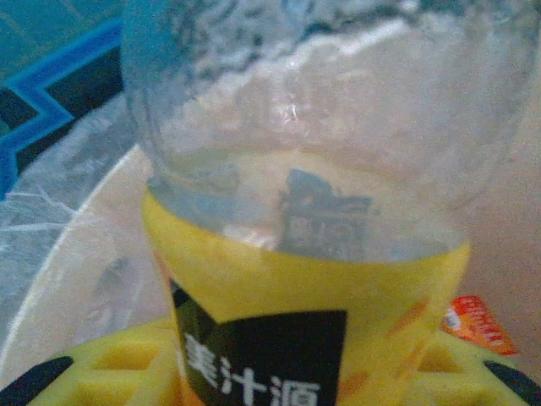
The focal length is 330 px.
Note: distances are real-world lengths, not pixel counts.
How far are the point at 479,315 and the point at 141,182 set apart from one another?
232 millimetres

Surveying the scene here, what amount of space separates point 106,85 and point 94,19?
0.169ft

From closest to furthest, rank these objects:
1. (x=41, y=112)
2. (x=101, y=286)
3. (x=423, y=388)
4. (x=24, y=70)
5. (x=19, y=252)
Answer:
(x=423, y=388) < (x=19, y=252) < (x=101, y=286) < (x=24, y=70) < (x=41, y=112)

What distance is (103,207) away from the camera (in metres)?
0.143

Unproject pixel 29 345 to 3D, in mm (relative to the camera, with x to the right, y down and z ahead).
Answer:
(-98, 58, 132)

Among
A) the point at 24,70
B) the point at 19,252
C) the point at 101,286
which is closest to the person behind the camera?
the point at 19,252

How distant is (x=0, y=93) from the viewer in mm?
245

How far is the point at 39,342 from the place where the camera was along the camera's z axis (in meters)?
0.135

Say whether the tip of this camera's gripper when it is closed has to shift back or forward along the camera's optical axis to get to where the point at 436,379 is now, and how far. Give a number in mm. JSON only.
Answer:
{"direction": "back", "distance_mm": 36}

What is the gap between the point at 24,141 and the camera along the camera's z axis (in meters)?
0.278

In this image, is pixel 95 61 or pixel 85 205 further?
pixel 95 61

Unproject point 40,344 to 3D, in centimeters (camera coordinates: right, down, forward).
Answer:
(-9.5, 5.9, 13.5)

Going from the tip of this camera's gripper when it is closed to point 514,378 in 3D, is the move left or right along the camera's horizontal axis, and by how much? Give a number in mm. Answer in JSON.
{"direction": "right", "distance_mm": 42}

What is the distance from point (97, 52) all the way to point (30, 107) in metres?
0.071

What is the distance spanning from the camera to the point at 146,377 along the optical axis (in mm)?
57

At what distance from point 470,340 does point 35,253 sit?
0.251 metres

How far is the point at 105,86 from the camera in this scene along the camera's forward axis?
27.1cm

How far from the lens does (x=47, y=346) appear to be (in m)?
0.138

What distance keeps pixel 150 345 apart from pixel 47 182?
0.099m

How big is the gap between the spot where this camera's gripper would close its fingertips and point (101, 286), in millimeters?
102

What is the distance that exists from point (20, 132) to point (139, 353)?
284mm

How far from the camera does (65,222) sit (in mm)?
136

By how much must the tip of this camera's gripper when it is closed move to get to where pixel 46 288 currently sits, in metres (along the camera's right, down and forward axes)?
(-0.094, 0.001, 0.042)

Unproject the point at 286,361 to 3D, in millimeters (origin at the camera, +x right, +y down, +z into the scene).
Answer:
(2, 23, 47)

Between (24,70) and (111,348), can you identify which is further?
(24,70)

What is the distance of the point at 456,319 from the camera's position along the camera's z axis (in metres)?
0.223

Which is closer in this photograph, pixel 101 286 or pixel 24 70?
pixel 101 286
